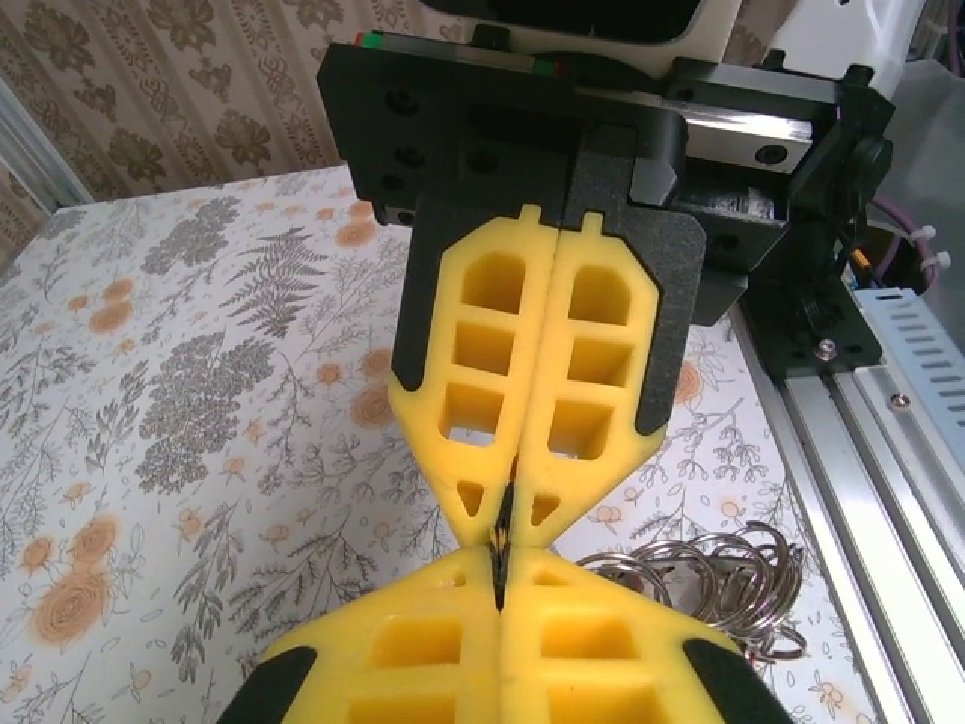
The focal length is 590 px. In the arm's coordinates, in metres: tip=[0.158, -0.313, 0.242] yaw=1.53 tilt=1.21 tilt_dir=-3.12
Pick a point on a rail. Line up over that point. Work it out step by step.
Rail: pixel (884, 454)
Where the gripper would land: below the image
Error right in the image: about 0.187 m
Error up in the image: about 0.152 m
Image right, in the arm's axes = (cos(yaw), sin(yaw)) = (cos(1.53), sin(1.53)) = (0.041, 0.999)
Image up, in the arm's axes = (-sin(yaw), cos(yaw)) = (-0.999, 0.041)
Move = error right * image right + error up * image up = 0.187 * (0.041, 0.999) + 0.152 * (-0.999, 0.041) = (-0.144, 0.193) m
Target = tip + move = (0.158, -0.313) + (-0.144, 0.193) = (0.014, -0.120) m
Distance to move = sqrt((-0.144)^2 + 0.193^2) = 0.241 m
Lined up already (within 0.02 m)? 0.241 >= 0.02, so no
